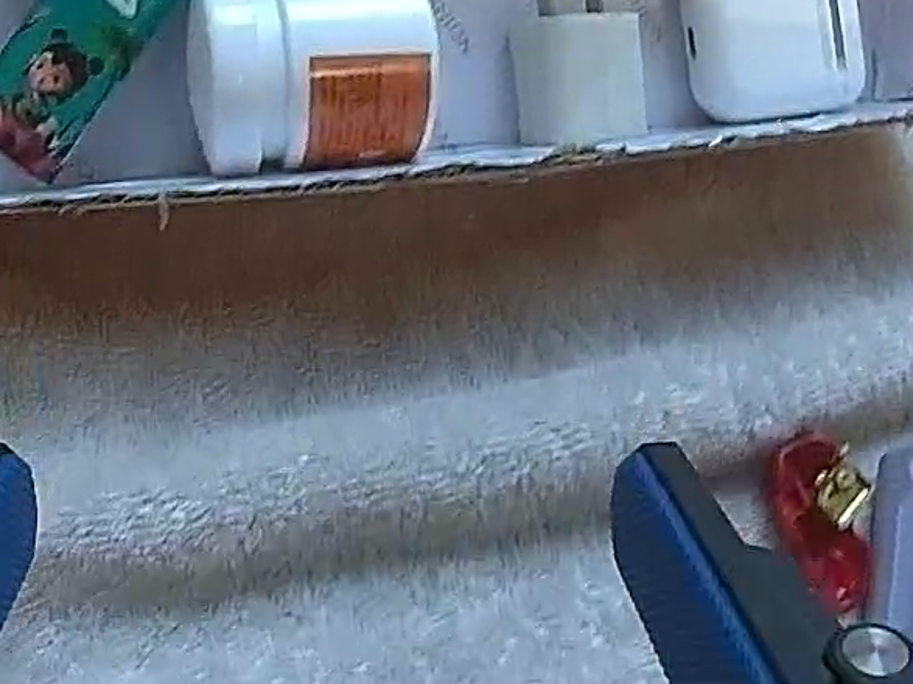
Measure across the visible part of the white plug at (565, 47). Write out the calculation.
Physical size ≈ 3.0 cm
Endpoints: (510, 51), (641, 42)
Size in pixels = √((641 - 510)² + (51 - 42)²) = 131 px
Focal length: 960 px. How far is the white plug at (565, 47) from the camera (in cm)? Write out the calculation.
Distance from the camera = focal length × physical size / size in pixels = 960 × 3.0 / 131 = 22.0 cm
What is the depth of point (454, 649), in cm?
16.7
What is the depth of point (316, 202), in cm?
20.5
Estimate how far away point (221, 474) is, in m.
0.16
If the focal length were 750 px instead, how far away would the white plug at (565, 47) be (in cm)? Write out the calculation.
Distance from the camera = focal length × physical size / size in pixels = 750 × 3.0 / 131 = 17.2 cm
